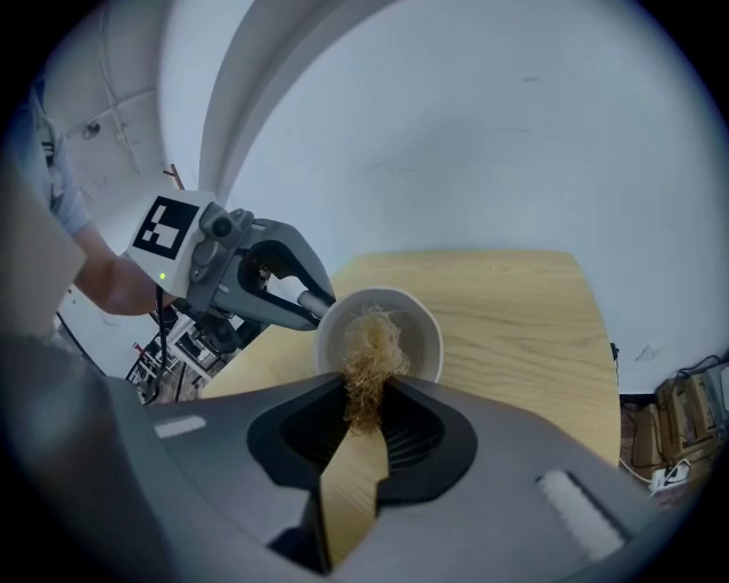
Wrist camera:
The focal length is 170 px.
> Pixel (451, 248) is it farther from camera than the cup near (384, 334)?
yes
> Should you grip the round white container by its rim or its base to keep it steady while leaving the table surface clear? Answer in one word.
Rim
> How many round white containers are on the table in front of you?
There is one round white container on the table.
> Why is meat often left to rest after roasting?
Resting lets the juices settle back into the meat, so less is lost when it is cut.
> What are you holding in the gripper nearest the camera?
A tangled clump of tan fibres
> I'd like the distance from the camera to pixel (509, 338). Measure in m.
0.181 m
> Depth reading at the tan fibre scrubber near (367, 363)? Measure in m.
0.091 m
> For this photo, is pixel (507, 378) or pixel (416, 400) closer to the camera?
pixel (416, 400)
